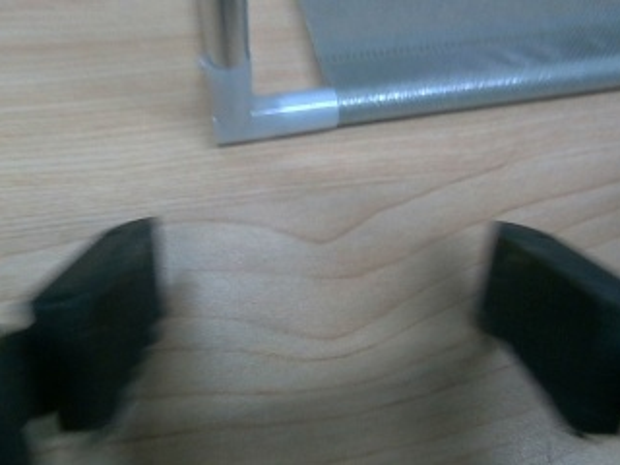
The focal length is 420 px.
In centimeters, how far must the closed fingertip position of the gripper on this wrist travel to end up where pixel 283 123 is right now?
4.1

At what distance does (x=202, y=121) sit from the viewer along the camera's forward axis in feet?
0.417

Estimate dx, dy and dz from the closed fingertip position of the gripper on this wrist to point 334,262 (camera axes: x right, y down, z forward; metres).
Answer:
(0.004, 0.000, -0.006)

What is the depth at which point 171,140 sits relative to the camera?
0.123 metres

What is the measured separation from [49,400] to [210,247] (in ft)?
0.175

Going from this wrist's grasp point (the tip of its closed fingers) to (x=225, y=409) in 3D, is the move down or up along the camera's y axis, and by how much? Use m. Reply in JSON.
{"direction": "down", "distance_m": 0.031}

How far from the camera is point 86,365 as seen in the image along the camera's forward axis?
6.0 cm

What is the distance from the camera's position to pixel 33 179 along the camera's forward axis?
0.114 m

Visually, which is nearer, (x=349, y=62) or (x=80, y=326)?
(x=80, y=326)

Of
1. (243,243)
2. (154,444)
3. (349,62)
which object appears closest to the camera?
(154,444)

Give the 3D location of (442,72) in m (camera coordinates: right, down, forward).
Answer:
(0.042, -0.051, 0.137)

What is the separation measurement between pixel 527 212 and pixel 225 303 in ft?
0.279

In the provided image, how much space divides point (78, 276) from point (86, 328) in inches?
0.40

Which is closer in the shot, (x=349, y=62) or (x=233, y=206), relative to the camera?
(x=233, y=206)

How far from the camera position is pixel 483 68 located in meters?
0.139

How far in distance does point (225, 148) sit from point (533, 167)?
3.55 inches

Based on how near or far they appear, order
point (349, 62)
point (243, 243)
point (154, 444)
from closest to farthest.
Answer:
1. point (154, 444)
2. point (243, 243)
3. point (349, 62)

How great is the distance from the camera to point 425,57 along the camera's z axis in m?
0.140

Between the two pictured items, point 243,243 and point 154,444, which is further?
point 243,243

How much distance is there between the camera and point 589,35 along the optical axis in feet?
0.495

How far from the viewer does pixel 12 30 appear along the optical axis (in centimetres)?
14.1

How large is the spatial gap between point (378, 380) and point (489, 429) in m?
0.025

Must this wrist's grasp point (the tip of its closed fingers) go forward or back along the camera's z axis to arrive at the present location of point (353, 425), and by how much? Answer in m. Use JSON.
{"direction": "back", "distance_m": 0.023}

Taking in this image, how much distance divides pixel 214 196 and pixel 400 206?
0.051 metres

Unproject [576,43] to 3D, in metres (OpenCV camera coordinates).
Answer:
(0.091, -0.064, 0.148)

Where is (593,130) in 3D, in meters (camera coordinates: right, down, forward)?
(0.087, -0.031, 0.134)

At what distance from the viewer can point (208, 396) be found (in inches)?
3.60
